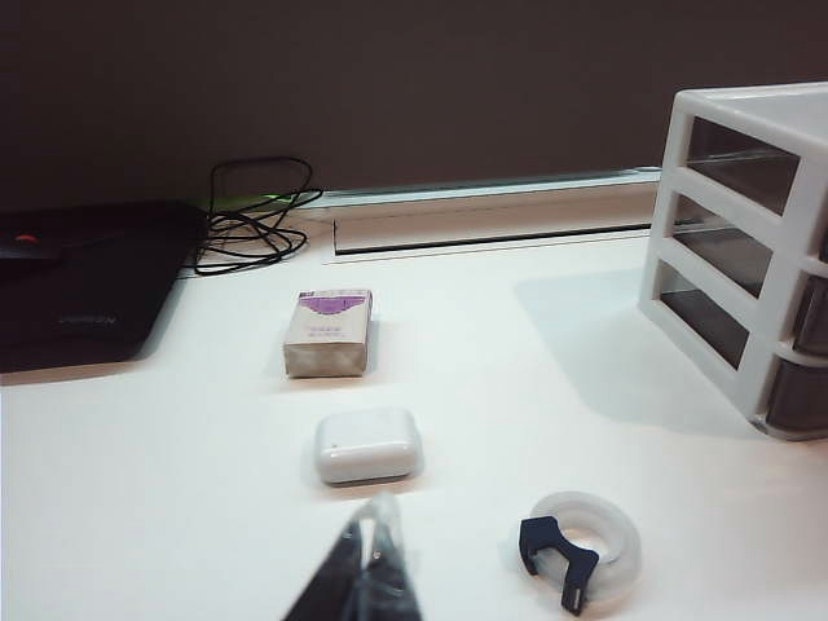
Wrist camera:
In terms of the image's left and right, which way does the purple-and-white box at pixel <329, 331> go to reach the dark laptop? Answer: Left.
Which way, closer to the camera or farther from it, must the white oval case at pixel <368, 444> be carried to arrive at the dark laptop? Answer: Farther.
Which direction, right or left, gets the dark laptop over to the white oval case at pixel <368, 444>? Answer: Right.
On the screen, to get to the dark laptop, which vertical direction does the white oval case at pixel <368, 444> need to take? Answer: Up.
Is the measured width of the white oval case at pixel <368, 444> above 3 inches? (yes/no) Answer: No.
